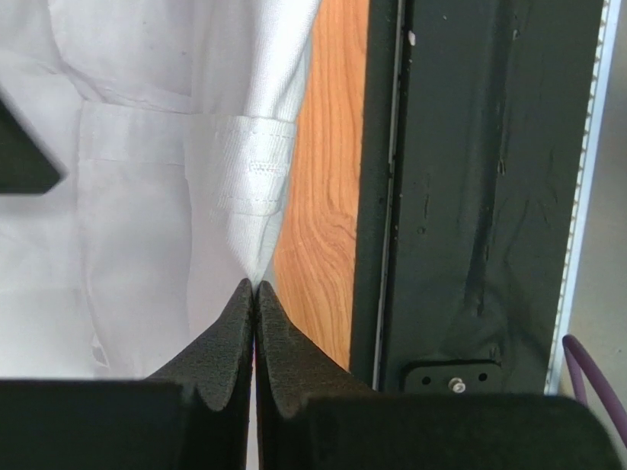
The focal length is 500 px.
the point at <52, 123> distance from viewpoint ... 24.3 cm
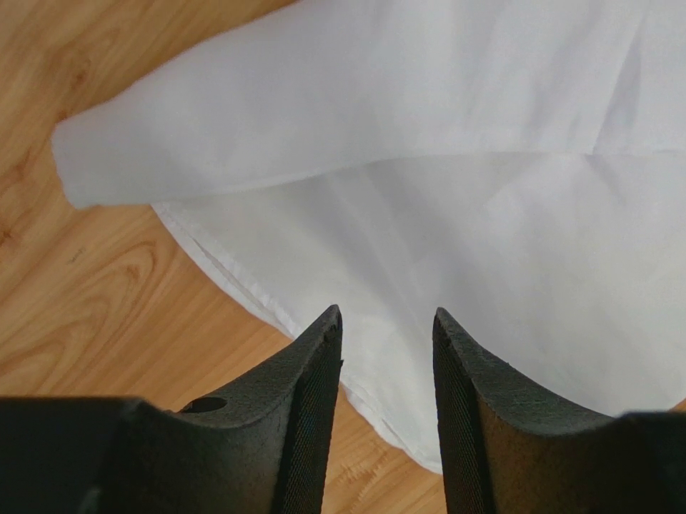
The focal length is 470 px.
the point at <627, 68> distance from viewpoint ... 23.4 cm
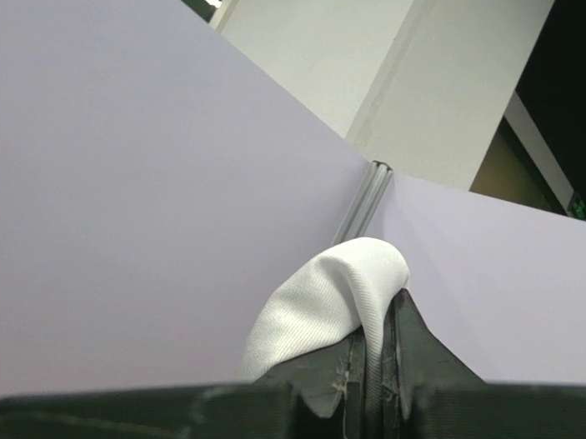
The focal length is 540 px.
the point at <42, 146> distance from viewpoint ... 63.2 cm
